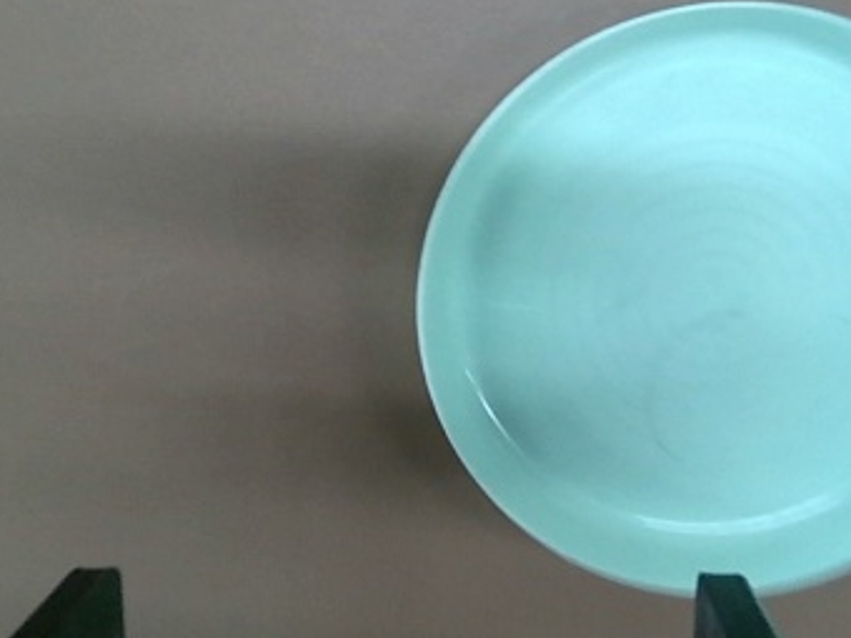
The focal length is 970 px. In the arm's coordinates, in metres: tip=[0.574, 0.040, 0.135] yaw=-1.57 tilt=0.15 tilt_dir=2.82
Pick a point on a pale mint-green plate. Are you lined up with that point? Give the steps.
Pale mint-green plate: pixel (729, 298)
Going straight down, the gripper lands at: (462, 319)
Offset right in the picture ≈ 0.083 m
Offset up in the picture ≈ 0.005 m
Picture right, in the arm's axes = (cos(yaw), sin(yaw)) = (cos(-1.57), sin(-1.57)) = (0.001, -1.000)
Picture up, in the arm's axes = (-sin(yaw), cos(yaw)) = (1.000, 0.001)
Move = offset right × picture right + offset up × picture up = 0.083 × (0.001, -1.000) + 0.005 × (1.000, 0.001) = (0.005, -0.083) m
Goal = tip + move = (0.574, 0.040) + (0.005, -0.083) = (0.579, -0.043) m
Distance to move = √(0.005² + (-0.083)²) = 0.083 m
Lined up (within 0.02 m)? 0.083 ≥ 0.02, so no
